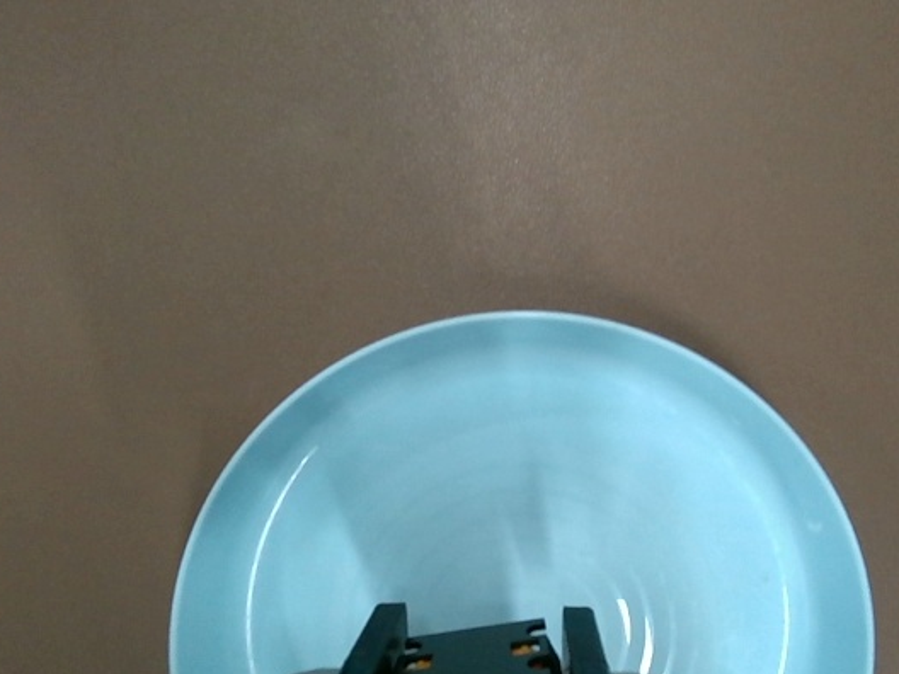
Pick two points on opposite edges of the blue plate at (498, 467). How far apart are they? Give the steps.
Physical size ≈ 16.7 cm
Edge pixels: (209, 500), (858, 547)
Size in the image = √((858 - 209)² + (547 - 500)²) = 651 px
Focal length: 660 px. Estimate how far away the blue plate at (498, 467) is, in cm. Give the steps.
Depth = focal length × physical size / size in the image = 660 × 16.7 / 651 = 16.9 cm
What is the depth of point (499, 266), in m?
0.18
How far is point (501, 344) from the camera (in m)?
0.17
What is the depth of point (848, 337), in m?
0.18
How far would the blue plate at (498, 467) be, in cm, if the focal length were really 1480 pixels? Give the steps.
Depth = focal length × physical size / size in the image = 1480 × 16.7 / 651 = 38.0 cm
